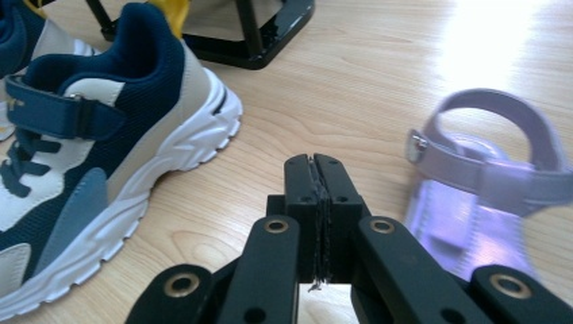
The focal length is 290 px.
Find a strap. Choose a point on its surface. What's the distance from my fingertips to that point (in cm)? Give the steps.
Where the fingertips would meet: at (309, 178), depth ≈ 11.2 cm
Strap: at (62, 118), depth ≈ 14.5 cm
Ahead = object depth − fingertip depth = 14.5 − 11.2 = 3.3 cm
Right of the fingertips ≈ -12.0 cm
Down from the fingertips ≈ -2.8 cm
Straight-line distance = √(ahead² + right² + down²) = √(3.3² + (-12.0)² + (-2.8)²) = 12.8 cm
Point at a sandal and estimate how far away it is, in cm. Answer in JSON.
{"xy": [479, 191], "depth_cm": 13.6}
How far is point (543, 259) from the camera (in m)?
0.156
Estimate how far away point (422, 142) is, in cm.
14.3
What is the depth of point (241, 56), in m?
0.309
